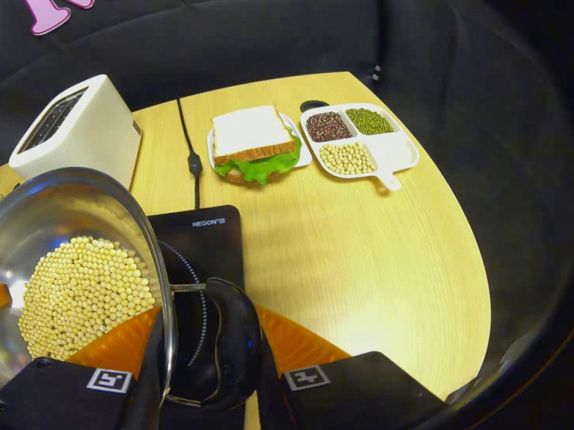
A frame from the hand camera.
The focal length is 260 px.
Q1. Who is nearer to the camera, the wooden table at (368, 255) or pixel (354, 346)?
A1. pixel (354, 346)

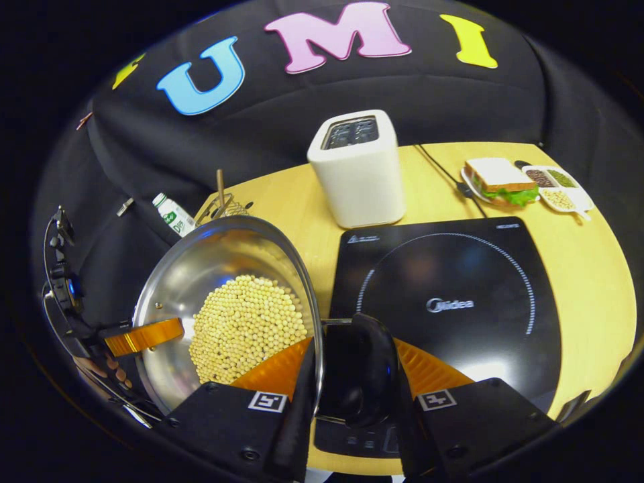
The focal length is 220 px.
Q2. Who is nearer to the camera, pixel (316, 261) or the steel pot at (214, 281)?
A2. the steel pot at (214, 281)

